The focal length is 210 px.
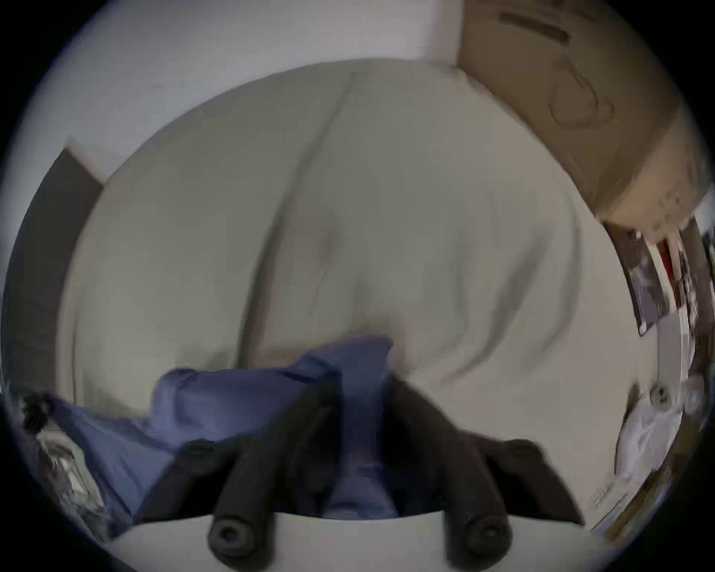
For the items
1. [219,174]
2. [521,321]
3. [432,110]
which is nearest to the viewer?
[521,321]

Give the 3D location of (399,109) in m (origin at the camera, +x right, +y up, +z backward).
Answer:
(0.050, 0.214, -0.194)

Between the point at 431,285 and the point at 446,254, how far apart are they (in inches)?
0.96

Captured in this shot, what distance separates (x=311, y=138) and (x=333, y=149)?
0.03 metres

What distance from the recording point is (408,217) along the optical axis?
13.8 cm

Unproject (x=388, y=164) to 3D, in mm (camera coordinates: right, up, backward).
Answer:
(26, 101, -156)

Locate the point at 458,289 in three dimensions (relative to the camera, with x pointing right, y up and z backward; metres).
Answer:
(0.062, -0.002, -0.121)

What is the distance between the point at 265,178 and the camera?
15.7 cm

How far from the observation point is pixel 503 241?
13.1cm

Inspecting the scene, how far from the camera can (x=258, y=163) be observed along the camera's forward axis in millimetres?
166

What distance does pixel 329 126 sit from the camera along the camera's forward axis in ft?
0.59

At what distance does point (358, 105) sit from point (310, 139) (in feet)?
0.31

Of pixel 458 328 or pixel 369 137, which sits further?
pixel 369 137

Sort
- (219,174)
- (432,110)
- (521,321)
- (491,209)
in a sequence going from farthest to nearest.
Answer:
(432,110) → (219,174) → (491,209) → (521,321)

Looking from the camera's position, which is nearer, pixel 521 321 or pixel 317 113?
pixel 521 321

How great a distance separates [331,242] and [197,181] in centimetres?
18.1

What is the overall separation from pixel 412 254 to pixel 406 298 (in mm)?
28

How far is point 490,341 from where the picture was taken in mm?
114

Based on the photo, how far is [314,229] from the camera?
0.14 meters

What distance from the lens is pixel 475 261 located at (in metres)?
0.13

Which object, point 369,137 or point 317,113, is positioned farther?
point 317,113

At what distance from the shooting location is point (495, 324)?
0.380 ft

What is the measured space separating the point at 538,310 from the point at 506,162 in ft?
0.53
